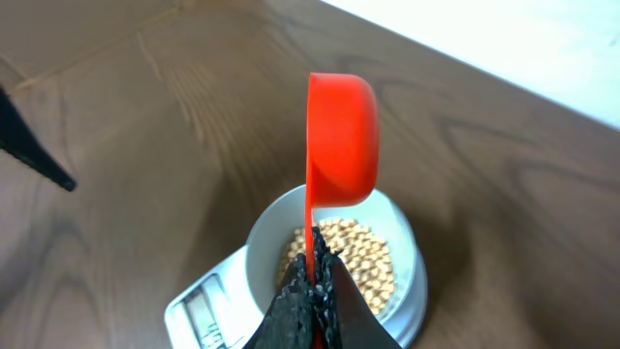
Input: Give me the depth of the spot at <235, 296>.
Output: It's 0.278 meters away.
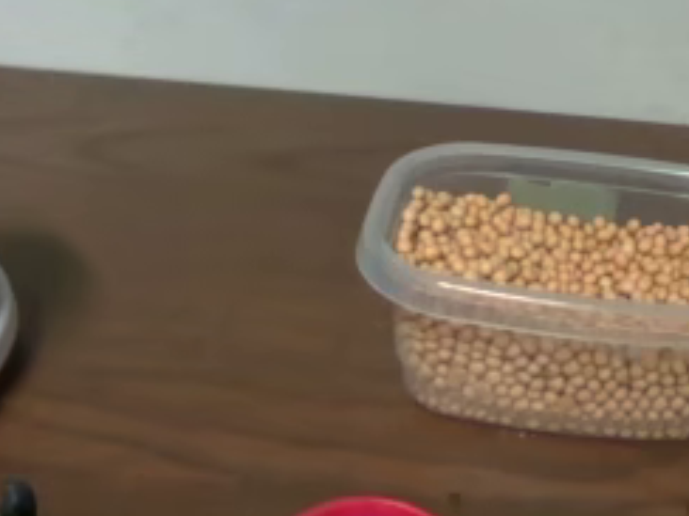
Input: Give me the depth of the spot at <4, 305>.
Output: It's 0.387 meters away.
